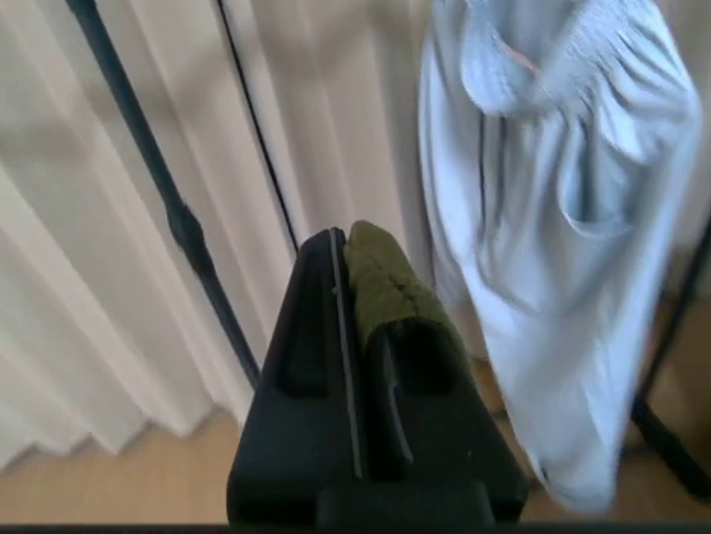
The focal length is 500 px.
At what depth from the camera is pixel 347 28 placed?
0.569 metres

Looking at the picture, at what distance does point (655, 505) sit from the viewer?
0.985m

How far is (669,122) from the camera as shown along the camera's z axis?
38.3 cm

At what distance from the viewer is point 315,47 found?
57.7cm

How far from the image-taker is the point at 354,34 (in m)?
0.575

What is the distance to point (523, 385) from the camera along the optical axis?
29.50 inches
